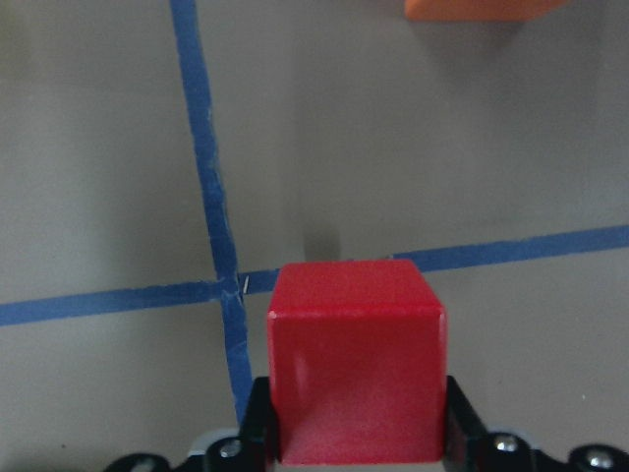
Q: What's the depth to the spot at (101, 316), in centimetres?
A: 19.8
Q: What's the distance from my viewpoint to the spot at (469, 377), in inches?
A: 8.2
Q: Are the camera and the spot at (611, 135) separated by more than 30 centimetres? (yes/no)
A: no
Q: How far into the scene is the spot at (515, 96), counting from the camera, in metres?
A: 0.181
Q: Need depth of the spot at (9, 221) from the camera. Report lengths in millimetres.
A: 188
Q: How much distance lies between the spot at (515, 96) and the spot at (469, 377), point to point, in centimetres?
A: 12.3
